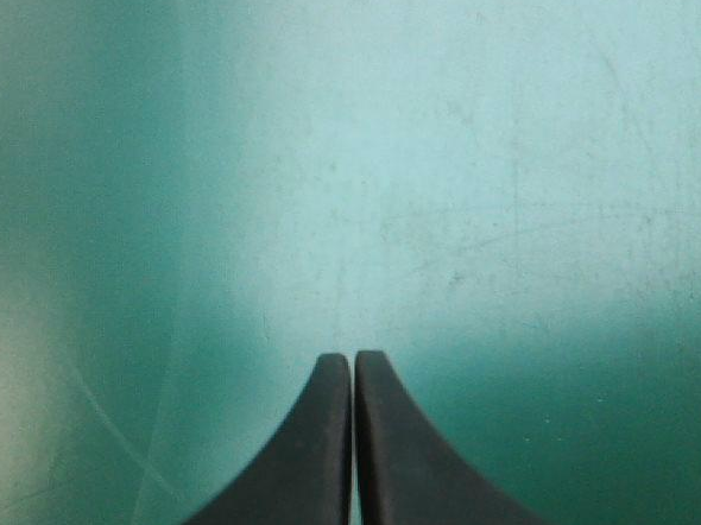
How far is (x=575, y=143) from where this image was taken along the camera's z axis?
0.291m

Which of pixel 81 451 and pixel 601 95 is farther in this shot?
pixel 601 95

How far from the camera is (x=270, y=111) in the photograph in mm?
253

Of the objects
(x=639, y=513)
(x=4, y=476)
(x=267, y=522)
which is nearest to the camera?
(x=267, y=522)

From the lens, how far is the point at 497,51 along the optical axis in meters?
0.282

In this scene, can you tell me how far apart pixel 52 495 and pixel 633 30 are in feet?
1.114

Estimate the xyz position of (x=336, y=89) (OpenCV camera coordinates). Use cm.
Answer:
(-0.6, -7.8, 26.1)

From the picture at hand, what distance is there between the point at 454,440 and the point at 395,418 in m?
0.189

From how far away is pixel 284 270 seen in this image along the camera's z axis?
251mm

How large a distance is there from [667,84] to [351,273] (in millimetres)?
197

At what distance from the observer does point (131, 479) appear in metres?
0.232

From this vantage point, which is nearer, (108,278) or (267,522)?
(267,522)

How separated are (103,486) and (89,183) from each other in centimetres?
11.7

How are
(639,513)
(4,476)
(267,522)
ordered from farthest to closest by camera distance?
1. (639,513)
2. (4,476)
3. (267,522)

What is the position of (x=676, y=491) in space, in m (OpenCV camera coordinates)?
(0.159, 0.111, 0.294)

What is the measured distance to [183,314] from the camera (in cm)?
24.0

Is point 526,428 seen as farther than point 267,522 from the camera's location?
Yes

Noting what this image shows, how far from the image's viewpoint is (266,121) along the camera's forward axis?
0.253 m

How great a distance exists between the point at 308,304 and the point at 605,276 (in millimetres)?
149

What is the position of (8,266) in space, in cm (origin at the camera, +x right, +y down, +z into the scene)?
(-13.0, 0.1, 22.5)

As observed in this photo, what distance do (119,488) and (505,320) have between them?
17.8cm

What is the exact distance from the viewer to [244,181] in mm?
249

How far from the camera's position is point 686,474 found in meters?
0.296
